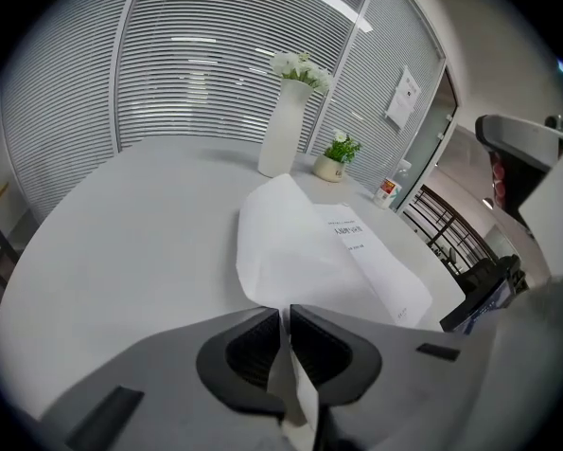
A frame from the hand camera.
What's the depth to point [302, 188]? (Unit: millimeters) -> Close to 379 mm.
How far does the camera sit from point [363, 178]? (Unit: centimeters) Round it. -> Roughly 124 cm.
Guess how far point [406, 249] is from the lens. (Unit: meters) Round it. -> I'd estimate 0.29 m.
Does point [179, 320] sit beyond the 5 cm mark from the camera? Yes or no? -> Yes
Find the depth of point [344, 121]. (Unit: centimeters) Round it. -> I'd say 81 cm.
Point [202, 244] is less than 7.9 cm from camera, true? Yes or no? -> No
